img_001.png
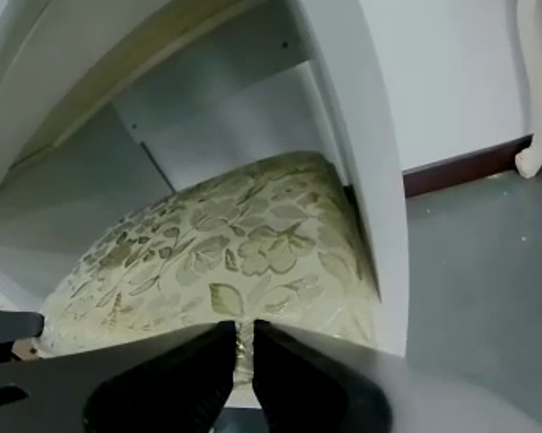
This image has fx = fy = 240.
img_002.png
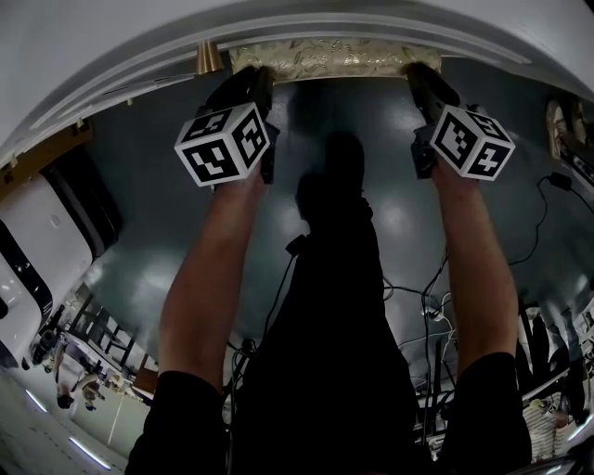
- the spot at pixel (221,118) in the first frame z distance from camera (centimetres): 64.8
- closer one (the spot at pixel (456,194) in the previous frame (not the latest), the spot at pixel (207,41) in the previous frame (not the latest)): spot at pixel (207,41) in the previous frame (not the latest)
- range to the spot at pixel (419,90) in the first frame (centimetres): 54.3
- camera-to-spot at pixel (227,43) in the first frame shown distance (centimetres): 50.6
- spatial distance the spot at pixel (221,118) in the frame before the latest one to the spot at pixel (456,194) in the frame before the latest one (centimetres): 74.9
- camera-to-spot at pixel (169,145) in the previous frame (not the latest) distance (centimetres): 71.8
